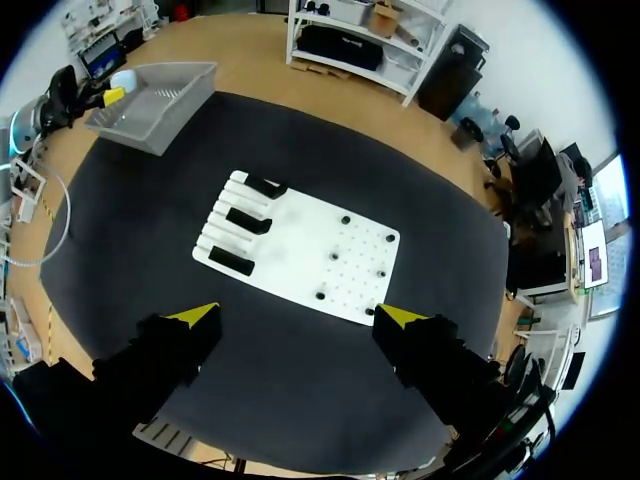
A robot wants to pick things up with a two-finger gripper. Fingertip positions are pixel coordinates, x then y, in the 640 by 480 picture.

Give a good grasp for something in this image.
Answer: [[244, 238], [255, 212]]

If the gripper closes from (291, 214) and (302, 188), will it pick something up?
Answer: No

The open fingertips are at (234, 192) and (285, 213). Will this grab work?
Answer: No

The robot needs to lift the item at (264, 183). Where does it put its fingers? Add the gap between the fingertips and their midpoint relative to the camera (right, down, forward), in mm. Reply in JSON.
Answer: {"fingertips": [[260, 201], [272, 179]], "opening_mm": 41, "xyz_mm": [-61, -66, 316]}

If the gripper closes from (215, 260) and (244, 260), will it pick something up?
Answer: No

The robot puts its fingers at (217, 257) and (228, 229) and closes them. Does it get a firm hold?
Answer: No

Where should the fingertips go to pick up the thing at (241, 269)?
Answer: [[228, 276], [239, 249]]

